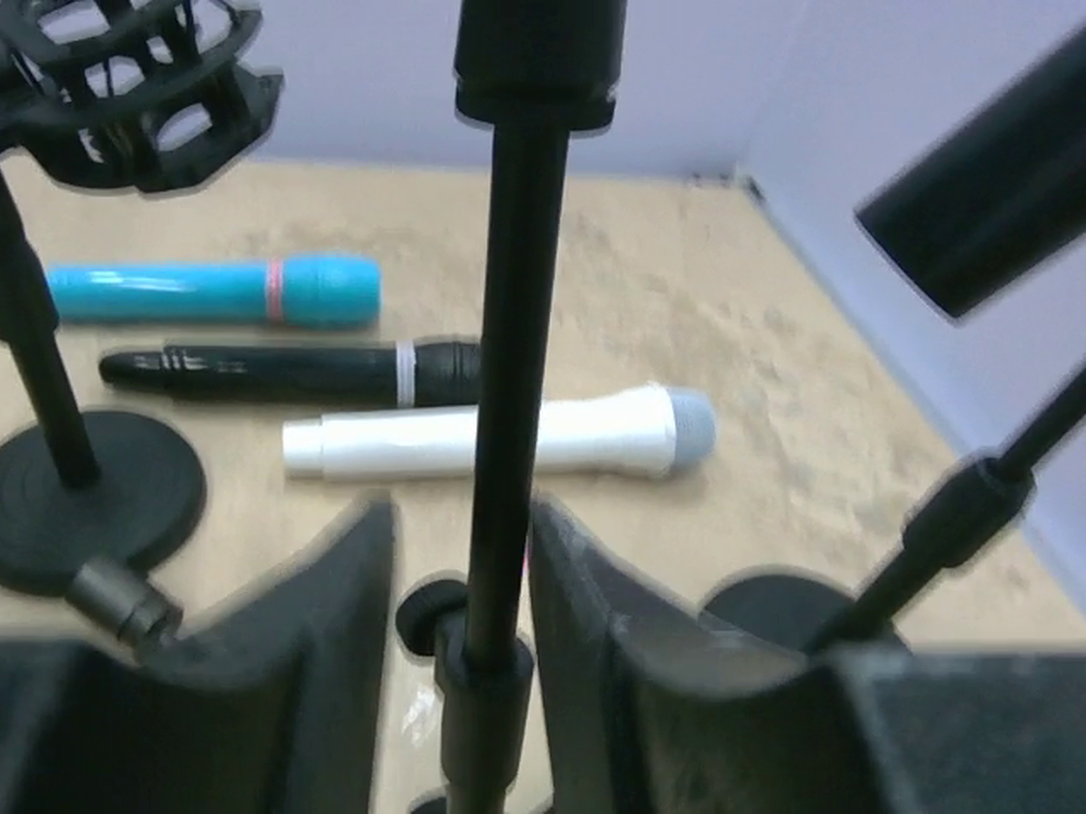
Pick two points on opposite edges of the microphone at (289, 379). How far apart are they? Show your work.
Real span ≈ 3.1 cm
Endpoints: (289, 346), (290, 400)
Apparent span = √((290 - 289)² + (400 - 346)²) = 54 px
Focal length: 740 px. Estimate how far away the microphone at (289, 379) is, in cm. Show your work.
Distance from the camera = focal length × real span / apparent span = 740 × 3.1 / 54 = 42.5 cm
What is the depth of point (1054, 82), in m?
0.147
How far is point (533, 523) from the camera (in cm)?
12.6
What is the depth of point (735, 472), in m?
0.434
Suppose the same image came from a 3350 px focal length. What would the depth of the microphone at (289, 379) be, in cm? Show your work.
Distance from the camera = focal length × real span / apparent span = 3350 × 3.1 / 54 = 192.3 cm
